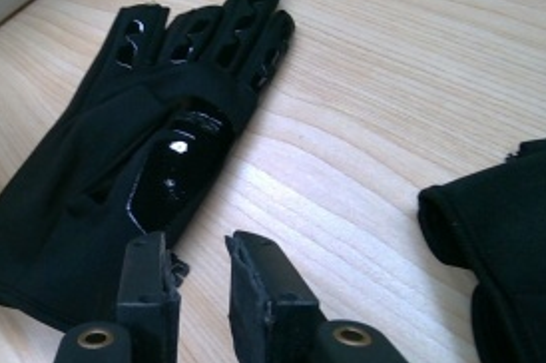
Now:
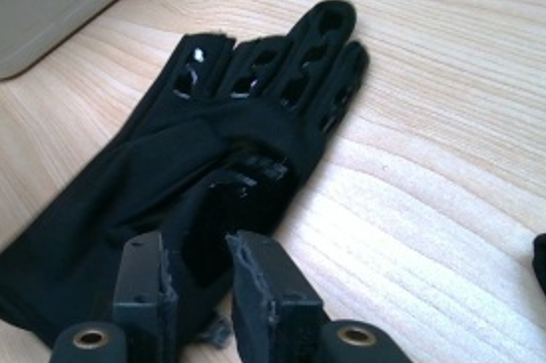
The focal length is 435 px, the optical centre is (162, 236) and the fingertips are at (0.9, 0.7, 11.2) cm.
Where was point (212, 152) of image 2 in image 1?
[155, 114]
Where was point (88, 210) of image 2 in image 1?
[50, 184]
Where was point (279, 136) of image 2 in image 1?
[215, 94]
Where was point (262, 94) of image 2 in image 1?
[199, 59]
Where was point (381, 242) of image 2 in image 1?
[296, 202]
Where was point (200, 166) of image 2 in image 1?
[145, 129]
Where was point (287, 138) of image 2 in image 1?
[222, 95]
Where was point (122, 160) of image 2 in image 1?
[75, 132]
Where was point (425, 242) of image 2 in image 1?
[333, 201]
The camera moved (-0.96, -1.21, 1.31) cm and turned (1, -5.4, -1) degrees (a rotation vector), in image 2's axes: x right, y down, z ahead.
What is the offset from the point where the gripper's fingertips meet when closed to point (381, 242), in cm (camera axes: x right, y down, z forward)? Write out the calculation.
Same point in image 1: (296, 202)
Lens distortion: small
Without the rotation = (296, 202) rotated by (-1, 5.4, 1) degrees = (343, 211)
Shift in x = 343 - 381 = -38 px
Pixels from centre = 343 - 162 = 181 px
Depth = (focal length * move right - pixels from centre * move ahead) / shift = (435 * (-0.96) - 181 * 1.31) / (-38) = (-417.6 - 237.11) / (-38) = -654.71 / (-38) = 17.2 cm
Right of the camera = (x - centre x) * depth / focal length = (381 - 162) * 17.2 / 435 = 8.7 cm
Down from the camera = (y - centre y) * depth / focal length = (242 - 236) * 17.2 / 435 = 0.2 cm
From the fingertips = (right, down, depth) - fingertips = (8.7, 0.2, 17.2) - (0.9, 0.7, 11.2) = (7.8, -0.5, 6.0) cm
Between the fingers? no
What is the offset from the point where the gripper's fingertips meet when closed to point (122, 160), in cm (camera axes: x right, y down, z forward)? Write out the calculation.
Same point in image 1: (75, 132)
Lens distortion: small
Without the rotation = (75, 132) rotated by (-1, 5.4, 1) degrees = (119, 140)
Shift in y = 140 - 160 = -20 px
Pixels from centre = 140 - 236 = -96 px
Depth = (focal length * move down - pixels from centre * move ahead) / shift = (435 * (-1.21) - (-96) * 1.31) / (-20) = (-526.35 - (-125.76)) / (-20) = -400.59 / (-20) = 20.0 cm
Right of the camera = (x - centre x) * depth / focal length = (122 - 162) * 20.0 / 435 = -1.8 cm
Down from the camera = (y - centre y) * depth / focal length = (160 - 236) * 20.0 / 435 = -3.5 cm
From the fingertips = (right, down, depth) - fingertips = (-1.8, -3.5, 20.0) - (0.9, 0.7, 11.2) = (-2.7, -4.2, 8.8) cm
Between the fingers? no
